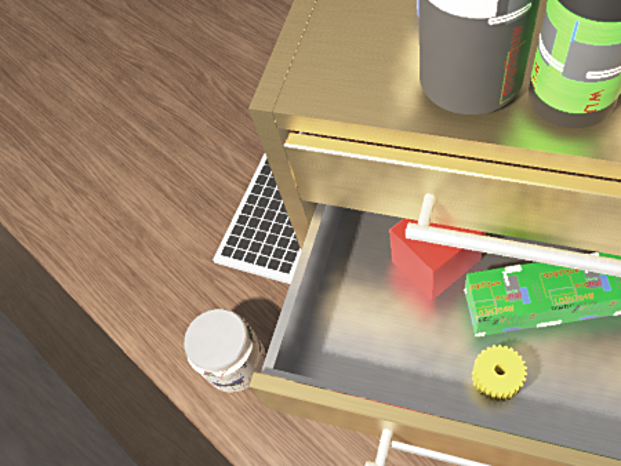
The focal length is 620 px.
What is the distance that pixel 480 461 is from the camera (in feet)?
1.519

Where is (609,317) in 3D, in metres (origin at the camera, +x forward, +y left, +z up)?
(0.507, -0.252, -0.071)

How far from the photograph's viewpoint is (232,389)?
0.825 metres

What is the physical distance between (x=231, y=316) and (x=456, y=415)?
40.9 centimetres

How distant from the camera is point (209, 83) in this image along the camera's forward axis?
112.9 centimetres

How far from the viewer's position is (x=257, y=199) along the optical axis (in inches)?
38.20

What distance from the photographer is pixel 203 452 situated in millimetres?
1724

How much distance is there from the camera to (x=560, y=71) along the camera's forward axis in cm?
35.3

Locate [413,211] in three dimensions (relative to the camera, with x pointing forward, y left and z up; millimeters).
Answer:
(467, -78, 16)

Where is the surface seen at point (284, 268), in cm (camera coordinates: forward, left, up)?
(90.3, 3.6, -5.1)

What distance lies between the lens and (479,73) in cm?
36.4

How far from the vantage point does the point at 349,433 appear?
790 millimetres

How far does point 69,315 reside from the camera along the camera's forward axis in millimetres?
2007
